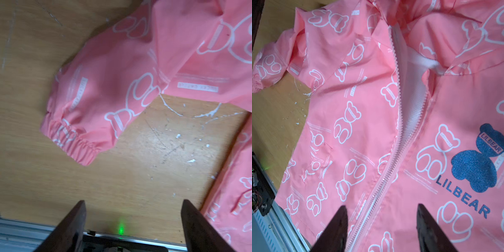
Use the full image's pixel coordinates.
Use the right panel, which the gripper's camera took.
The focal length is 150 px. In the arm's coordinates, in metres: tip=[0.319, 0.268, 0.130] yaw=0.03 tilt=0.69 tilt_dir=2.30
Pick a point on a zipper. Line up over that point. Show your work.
Zipper: pixel (392, 171)
Where the gripper would land: (418, 173)
Gap right in the picture ≈ -0.036 m
Gap up in the picture ≈ -0.002 m
Picture right, in the arm's axes = (cos(yaw), sin(yaw)) = (cos(0.03), sin(0.03)) = (1.000, 0.030)
Picture up, in the arm's axes = (-sin(yaw), cos(yaw)) = (-0.030, 1.000)
Move = gap right × picture right + gap up × picture up = -0.036 × (1.000, 0.030) + (-0.002) × (-0.030, 1.000) = (-0.036, -0.003) m
Goal = tip + move = (0.319, 0.268) + (-0.036, -0.003) = (0.283, 0.265) m
Distance to move = √((-0.036)² + (-0.003)²) = 0.036 m
Lined up before moving (within 0.02 m)? 0.036 ≥ 0.02, so no
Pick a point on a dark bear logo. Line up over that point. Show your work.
Dark bear logo: pixel (483, 158)
Where the gripper would land: (418, 173)
Gap right in the picture ≈ 0.073 m
Gap up in the picture ≈ 0.025 m
Picture right, in the arm's axes = (cos(yaw), sin(yaw)) = (cos(0.03), sin(0.03)) = (1.000, 0.030)
Picture up, in the arm's axes = (-sin(yaw), cos(yaw)) = (-0.030, 1.000)
Move = gap right × picture right + gap up × picture up = 0.073 × (1.000, 0.030) + 0.025 × (-0.030, 1.000) = (0.072, 0.027) m
Goal = tip + move = (0.319, 0.268) + (0.072, 0.027) = (0.391, 0.295) m
Distance to move = √(0.072² + 0.027²) = 0.077 m
Lined up before moving (within 0.02 m)? 0.077 ≥ 0.02, so no
